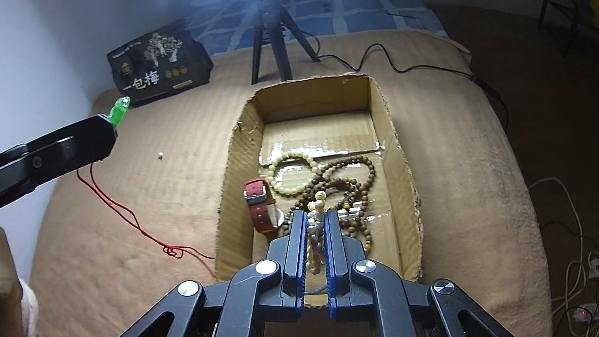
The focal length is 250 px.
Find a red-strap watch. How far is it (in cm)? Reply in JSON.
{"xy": [259, 198], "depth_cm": 23.2}
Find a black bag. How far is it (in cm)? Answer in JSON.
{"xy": [160, 64], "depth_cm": 44.5}
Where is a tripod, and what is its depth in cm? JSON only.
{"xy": [273, 16], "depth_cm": 33.0}
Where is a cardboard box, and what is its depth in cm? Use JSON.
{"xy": [325, 116], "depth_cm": 36.1}
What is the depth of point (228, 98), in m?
0.44
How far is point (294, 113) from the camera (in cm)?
36.3
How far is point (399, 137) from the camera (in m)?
0.32
